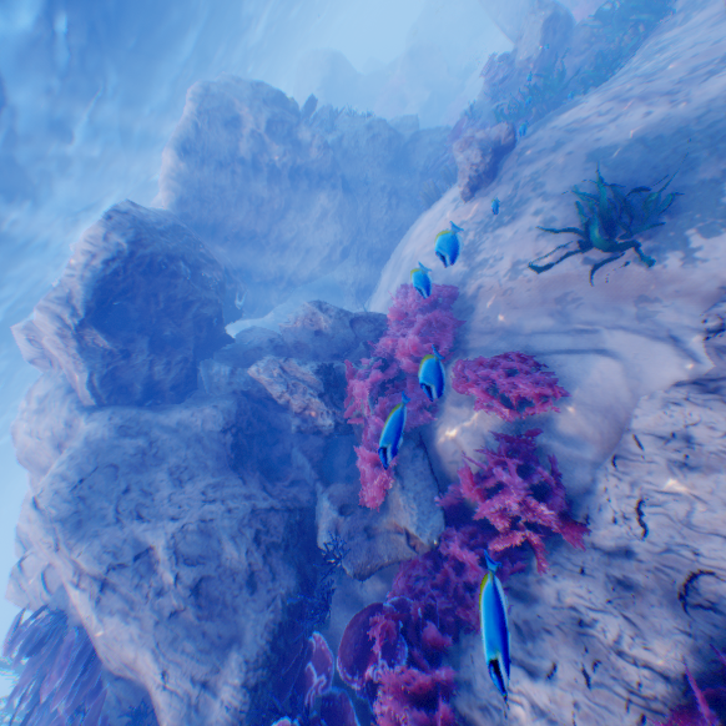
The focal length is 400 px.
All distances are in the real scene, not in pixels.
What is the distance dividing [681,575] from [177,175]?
14921mm

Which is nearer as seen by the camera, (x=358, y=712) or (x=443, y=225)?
(x=358, y=712)

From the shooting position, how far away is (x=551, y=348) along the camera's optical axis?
5598mm

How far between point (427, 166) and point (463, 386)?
494 inches

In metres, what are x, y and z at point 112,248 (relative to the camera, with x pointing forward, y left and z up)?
(8.22, 5.23, 2.40)

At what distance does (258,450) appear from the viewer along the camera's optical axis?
8.71 m

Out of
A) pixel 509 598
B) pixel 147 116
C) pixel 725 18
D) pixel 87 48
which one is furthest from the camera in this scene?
pixel 147 116

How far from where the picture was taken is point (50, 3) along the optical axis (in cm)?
954

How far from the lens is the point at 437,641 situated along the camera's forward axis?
14.2 ft

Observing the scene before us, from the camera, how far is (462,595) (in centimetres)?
493

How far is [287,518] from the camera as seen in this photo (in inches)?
274

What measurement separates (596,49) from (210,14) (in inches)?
638

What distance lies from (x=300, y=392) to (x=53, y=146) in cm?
1332

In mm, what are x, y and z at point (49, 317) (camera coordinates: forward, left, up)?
(8182, 6528, 954)

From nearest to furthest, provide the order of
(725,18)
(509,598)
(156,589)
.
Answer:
(509,598) → (156,589) → (725,18)

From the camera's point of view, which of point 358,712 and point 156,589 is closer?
point 358,712

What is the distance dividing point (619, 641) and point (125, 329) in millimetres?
10146

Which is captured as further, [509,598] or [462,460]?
[462,460]

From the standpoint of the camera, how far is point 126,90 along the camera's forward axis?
15209 millimetres

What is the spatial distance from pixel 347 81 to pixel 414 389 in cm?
3281

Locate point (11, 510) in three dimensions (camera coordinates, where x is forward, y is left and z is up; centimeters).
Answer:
(6149, 5439, -2283)

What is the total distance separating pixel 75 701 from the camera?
21.5 feet

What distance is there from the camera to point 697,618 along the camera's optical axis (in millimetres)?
3860
